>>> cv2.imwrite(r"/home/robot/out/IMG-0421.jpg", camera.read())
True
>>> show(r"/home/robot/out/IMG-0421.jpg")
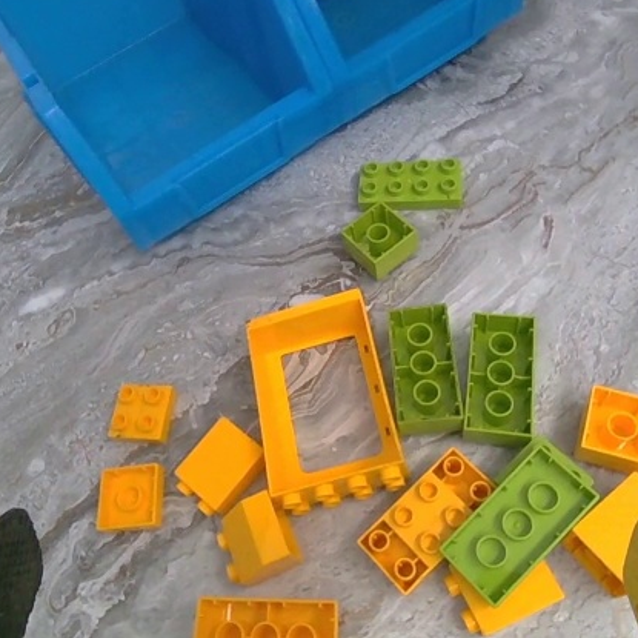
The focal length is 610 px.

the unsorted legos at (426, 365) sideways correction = right 5.3cm
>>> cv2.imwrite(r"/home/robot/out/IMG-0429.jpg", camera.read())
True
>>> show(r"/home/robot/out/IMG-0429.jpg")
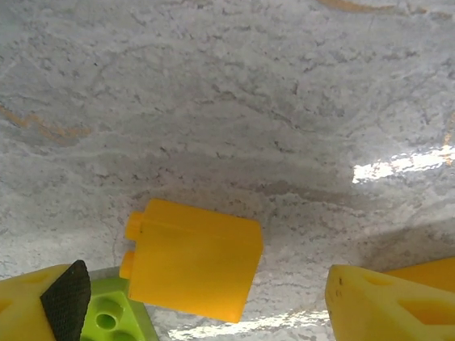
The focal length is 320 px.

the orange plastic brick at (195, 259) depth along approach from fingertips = 0.7cm
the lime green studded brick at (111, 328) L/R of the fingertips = left
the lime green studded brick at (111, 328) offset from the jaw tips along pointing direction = 1.1cm
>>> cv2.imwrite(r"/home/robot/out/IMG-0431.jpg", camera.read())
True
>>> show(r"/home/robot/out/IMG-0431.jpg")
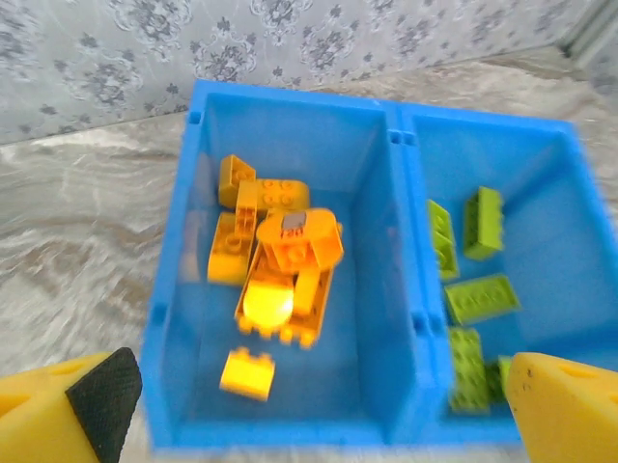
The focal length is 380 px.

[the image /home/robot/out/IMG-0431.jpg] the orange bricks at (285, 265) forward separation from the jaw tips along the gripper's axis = 18.3cm
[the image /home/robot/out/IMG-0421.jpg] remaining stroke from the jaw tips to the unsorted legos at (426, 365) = 20.7cm
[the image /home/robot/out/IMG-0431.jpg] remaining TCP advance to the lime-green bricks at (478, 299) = 21.1cm
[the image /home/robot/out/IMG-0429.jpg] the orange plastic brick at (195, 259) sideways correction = left 0.3cm
